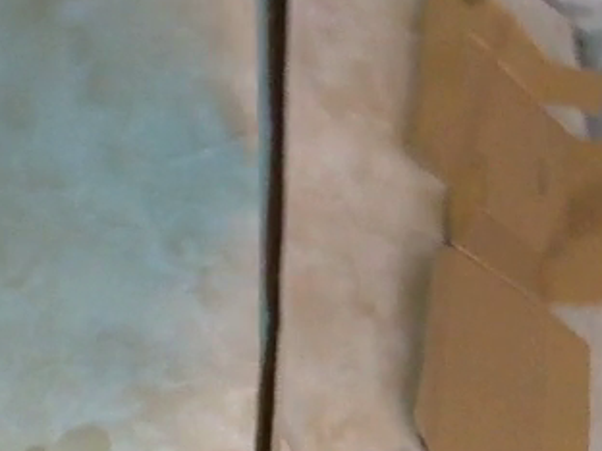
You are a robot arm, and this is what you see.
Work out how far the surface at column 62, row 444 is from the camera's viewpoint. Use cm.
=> 30.5 cm
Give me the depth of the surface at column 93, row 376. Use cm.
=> 32.2 cm
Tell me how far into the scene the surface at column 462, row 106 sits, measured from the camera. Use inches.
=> 23.7 in
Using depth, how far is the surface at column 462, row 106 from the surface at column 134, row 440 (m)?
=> 0.384 m
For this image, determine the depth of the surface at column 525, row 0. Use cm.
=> 75.0 cm
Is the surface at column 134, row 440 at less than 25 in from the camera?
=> yes
